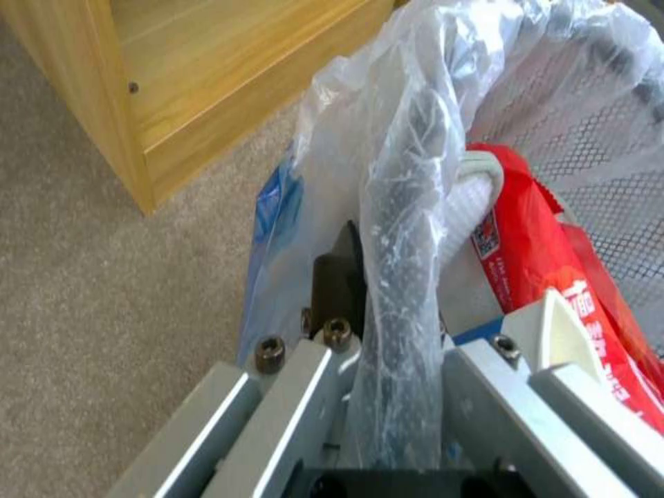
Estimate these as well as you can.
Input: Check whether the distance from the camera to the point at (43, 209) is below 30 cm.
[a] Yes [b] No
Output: b
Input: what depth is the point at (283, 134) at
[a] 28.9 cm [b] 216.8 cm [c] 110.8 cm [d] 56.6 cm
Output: d
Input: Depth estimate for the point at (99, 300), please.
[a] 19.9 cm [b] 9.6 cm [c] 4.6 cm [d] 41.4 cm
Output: d
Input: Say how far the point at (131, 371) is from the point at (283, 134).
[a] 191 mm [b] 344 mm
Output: b
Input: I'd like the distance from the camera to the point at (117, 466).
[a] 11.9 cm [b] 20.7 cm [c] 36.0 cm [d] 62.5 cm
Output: c
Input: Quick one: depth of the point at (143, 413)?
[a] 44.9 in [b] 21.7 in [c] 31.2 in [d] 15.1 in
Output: d
